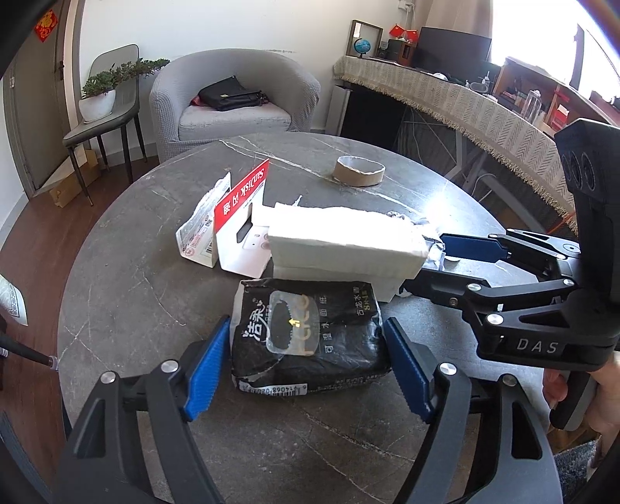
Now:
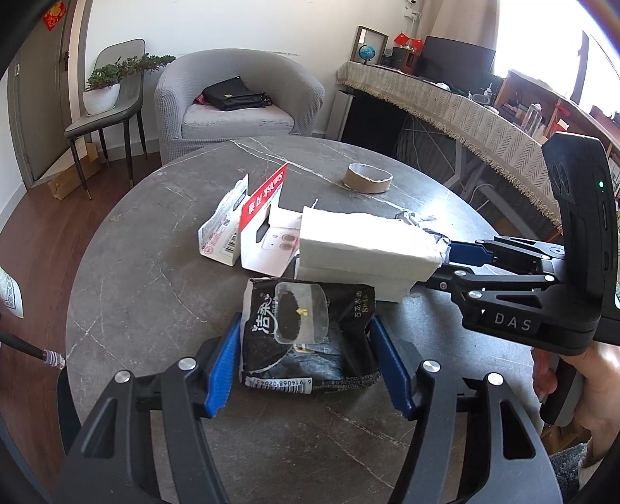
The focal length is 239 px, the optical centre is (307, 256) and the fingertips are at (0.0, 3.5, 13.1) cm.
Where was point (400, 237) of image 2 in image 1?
[382, 230]
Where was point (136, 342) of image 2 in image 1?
[120, 345]
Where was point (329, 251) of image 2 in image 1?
[299, 250]
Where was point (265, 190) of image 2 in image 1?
[243, 188]
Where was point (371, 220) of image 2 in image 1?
[348, 215]
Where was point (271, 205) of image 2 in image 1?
[252, 203]
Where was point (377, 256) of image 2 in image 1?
[353, 254]
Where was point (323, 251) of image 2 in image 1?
[295, 248]
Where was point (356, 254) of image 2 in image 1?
[332, 251]
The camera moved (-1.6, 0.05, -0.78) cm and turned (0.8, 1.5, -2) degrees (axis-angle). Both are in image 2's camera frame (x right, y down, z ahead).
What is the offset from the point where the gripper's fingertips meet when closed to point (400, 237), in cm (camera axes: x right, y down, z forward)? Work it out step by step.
Match in image 1: (382, 230)
Lens distortion: too large to triangulate
Depth by eye ≈ 11.7 cm
Right of the camera ≈ 4.8 cm
Down from the camera ≈ -1.0 cm
From the fingertips = (right, down, depth) − fingertips = (4.8, -1.0, 11.7) − (0.0, 3.5, 13.1) = (4.8, -4.5, -1.4) cm
Would closing now pinch that exact spot? no
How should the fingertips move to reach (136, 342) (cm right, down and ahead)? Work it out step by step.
Match in image 1: (120, 345)
Lens distortion: too large to triangulate
Depth by eye ≈ 10.2 cm
Right of the camera ≈ -9.6 cm
Down from the camera ≈ 4.8 cm
From the fingertips = (right, down, depth) − fingertips = (-9.6, 4.8, 10.2) − (0.0, 3.5, 13.1) = (-9.6, 1.3, -2.9) cm
Would closing now pinch that exact spot? no
